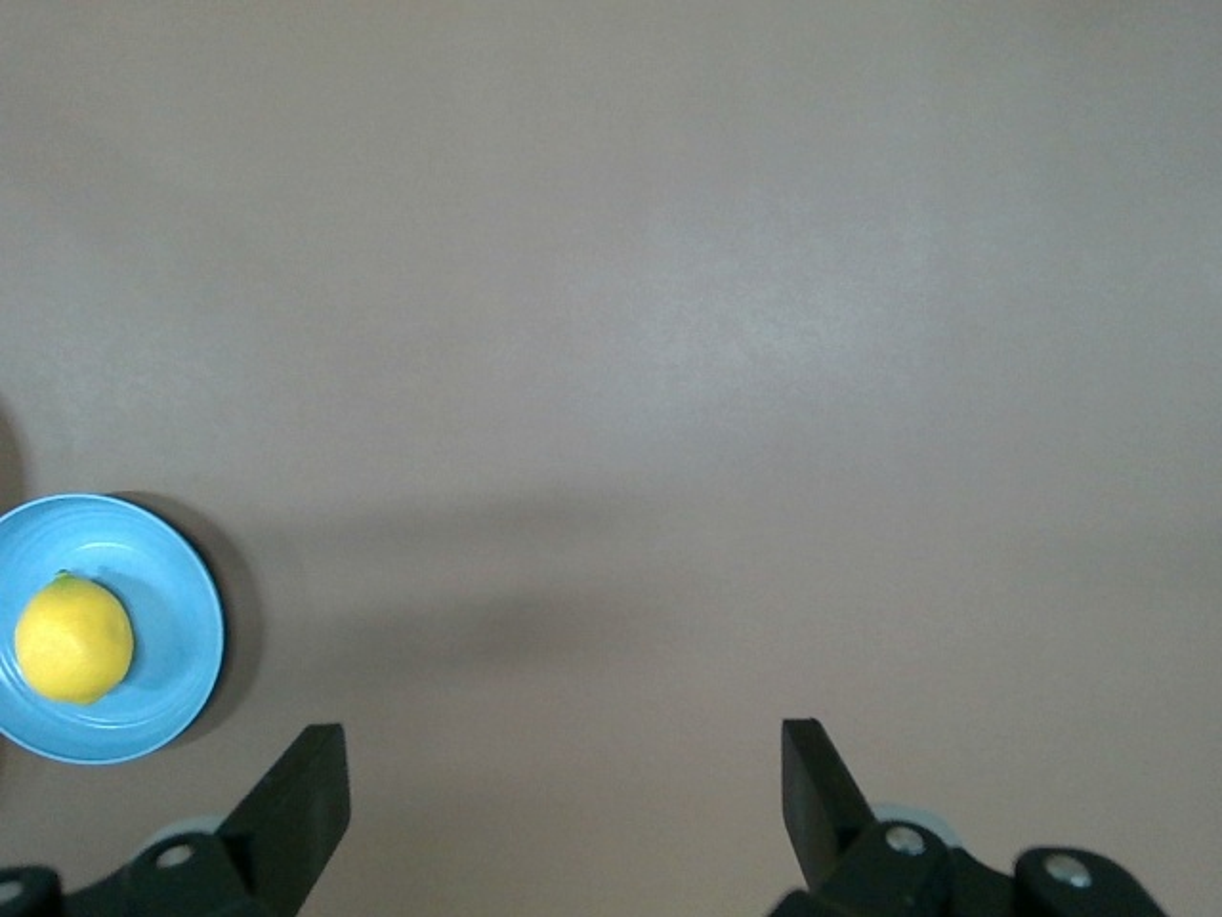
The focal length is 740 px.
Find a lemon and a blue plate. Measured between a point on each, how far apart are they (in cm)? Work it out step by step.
Lemon: at (73, 640), depth ≈ 49.1 cm
Blue plate: at (104, 539), depth ≈ 54.0 cm
Gap in the image plane ≈ 6.4 cm
Depth gap = 54.0 - 49.1 = 4.9 cm
Distance = √(gap in the image plane² + depth gap²) = √(6.4² + 4.9²) = 8.1 cm
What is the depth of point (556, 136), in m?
0.516
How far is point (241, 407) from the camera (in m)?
0.537
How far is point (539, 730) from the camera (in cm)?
55.2
